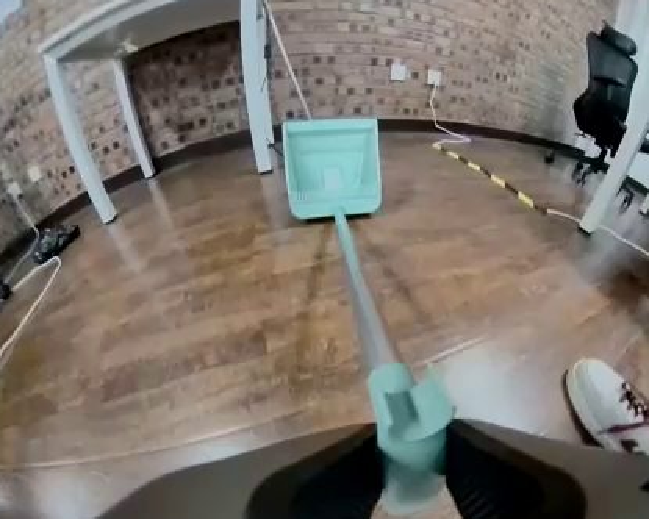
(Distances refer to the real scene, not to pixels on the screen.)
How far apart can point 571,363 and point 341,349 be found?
40.6 cm

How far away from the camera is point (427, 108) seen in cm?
139.4

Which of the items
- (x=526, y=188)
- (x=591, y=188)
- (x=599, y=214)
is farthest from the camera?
(x=591, y=188)

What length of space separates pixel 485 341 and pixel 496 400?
103 millimetres

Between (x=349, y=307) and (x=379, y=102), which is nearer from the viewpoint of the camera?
(x=349, y=307)

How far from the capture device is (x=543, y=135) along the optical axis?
4.956ft

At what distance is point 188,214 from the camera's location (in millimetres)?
770

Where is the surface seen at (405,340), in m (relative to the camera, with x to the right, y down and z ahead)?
(0.122, 0.124, 0.333)

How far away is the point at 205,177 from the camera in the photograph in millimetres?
1046

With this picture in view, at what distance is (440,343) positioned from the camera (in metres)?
0.318

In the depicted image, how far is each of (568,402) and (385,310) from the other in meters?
0.347

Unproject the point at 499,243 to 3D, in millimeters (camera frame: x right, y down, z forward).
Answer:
(436, -60, 496)

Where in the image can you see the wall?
[358, 5]

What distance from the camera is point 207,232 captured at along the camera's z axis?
66.2cm

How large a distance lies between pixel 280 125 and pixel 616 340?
1.709 meters

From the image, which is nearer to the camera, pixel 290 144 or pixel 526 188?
pixel 290 144

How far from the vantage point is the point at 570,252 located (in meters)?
0.443

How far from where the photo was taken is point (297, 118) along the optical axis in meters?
1.366
